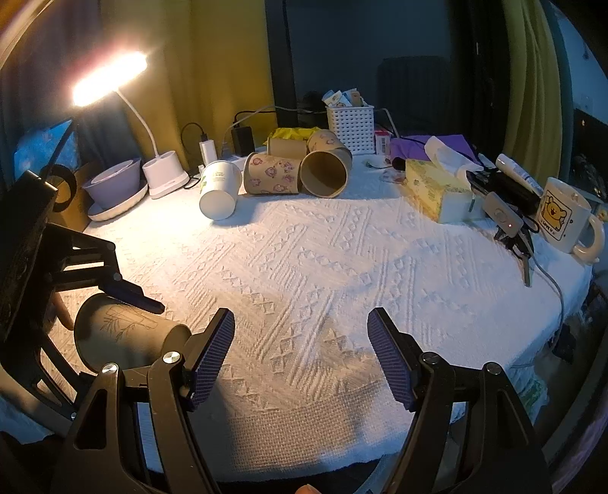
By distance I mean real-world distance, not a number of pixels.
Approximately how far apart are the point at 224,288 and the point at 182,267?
7.4cm

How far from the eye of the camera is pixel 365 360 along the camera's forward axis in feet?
0.491

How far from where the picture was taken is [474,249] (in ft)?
0.715

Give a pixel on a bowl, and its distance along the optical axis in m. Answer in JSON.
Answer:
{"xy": [114, 182], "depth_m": 0.362}

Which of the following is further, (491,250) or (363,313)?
(491,250)

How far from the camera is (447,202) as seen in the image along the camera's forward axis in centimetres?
24.4

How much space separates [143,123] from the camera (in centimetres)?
36.8

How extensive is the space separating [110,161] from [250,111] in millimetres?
409

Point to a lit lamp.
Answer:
[110,80]

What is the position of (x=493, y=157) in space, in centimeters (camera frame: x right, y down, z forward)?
(77.5, -36.9, 65.1)

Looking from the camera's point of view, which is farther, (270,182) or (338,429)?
(270,182)

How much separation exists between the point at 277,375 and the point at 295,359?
18 millimetres

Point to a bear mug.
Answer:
(566, 220)

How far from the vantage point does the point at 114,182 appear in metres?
0.363

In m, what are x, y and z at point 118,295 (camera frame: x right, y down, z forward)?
(-0.140, 0.036, 0.137)

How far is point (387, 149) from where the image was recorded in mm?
472

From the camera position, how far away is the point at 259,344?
0.171m

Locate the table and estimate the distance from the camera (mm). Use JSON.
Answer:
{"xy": [323, 274], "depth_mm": 223}

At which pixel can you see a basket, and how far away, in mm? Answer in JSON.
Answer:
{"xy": [352, 122], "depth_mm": 447}

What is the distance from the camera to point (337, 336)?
0.169m

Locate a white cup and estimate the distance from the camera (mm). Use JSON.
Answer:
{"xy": [219, 190], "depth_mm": 299}

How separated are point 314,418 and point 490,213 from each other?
281 millimetres
